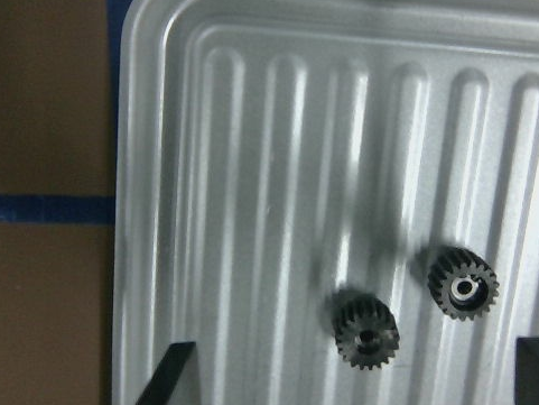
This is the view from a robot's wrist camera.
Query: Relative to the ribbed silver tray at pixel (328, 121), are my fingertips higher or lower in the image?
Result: lower
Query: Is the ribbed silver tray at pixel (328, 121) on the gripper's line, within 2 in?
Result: no
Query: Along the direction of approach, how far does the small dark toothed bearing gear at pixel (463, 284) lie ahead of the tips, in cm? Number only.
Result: 1.7
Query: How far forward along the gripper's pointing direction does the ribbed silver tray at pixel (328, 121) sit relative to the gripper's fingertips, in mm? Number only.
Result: 18
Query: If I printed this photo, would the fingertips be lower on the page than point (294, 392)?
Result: no
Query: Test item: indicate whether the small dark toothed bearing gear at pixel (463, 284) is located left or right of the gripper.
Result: right
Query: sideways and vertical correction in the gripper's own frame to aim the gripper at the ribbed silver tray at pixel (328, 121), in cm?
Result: left: 0.7, up: 7.0
